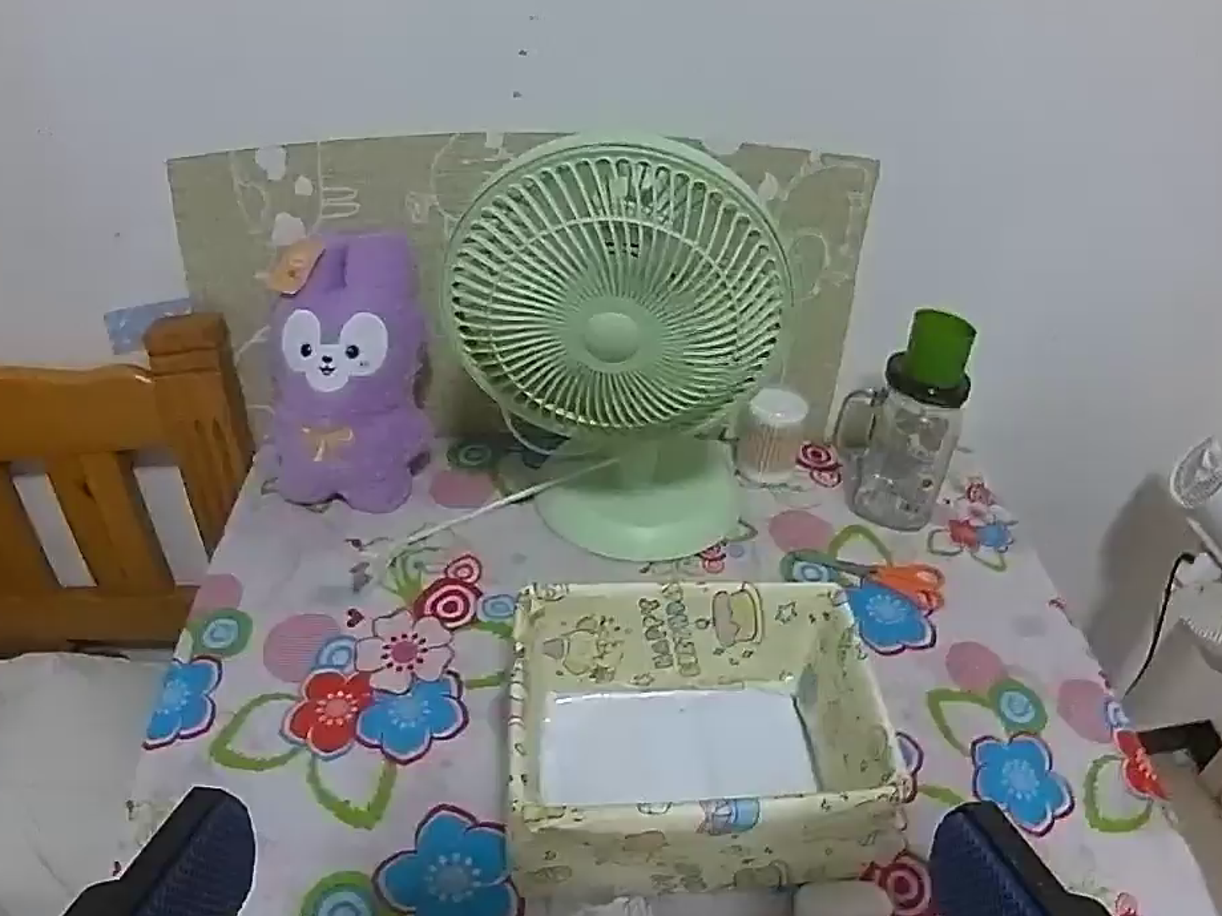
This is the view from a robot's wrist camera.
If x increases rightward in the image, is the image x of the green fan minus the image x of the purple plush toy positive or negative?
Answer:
positive
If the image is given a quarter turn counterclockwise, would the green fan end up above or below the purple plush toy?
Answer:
above
